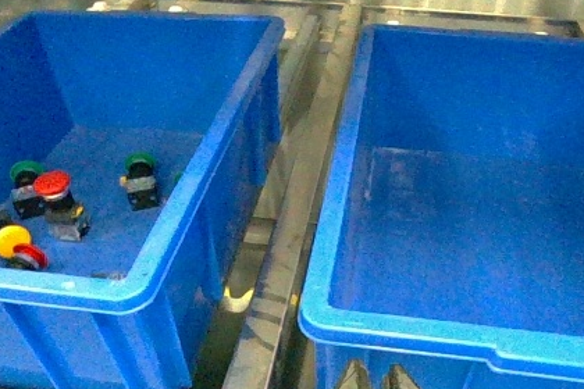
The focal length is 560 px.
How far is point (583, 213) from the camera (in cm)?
69.1
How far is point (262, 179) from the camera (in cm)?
66.2
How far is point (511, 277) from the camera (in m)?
0.607
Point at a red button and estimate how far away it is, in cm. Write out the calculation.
Pixel: (52, 184)
Opposite edges: (34, 184), (70, 184)
Apparent size = 70 - 34 = 36 px
Actual size ≈ 4.0 cm
Distance = focal length · actual size / apparent size = 560 · 4.0 / 36 = 62.2 cm
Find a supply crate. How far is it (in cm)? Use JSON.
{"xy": [88, 295], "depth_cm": 35.1}
